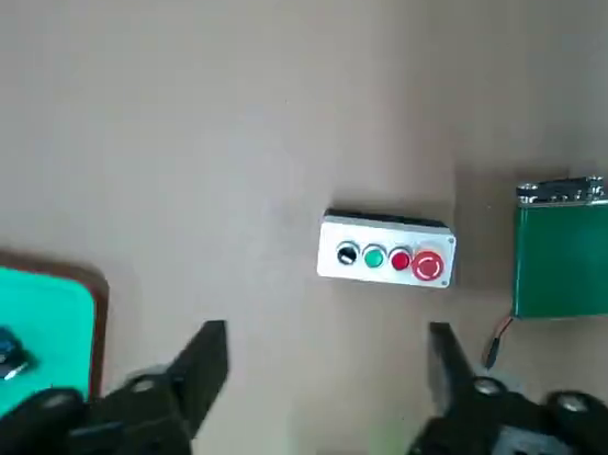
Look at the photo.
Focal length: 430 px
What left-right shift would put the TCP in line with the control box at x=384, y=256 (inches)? About 1.6 inches to the right.
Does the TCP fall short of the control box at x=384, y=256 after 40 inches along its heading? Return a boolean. False
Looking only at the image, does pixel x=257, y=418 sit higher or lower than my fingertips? In the image, pixel x=257, y=418 appears lower than the fingertips.
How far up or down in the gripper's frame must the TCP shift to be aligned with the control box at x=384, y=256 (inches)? Move the gripper 2.7 inches down.
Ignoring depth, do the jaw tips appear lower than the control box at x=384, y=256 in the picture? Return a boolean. True.
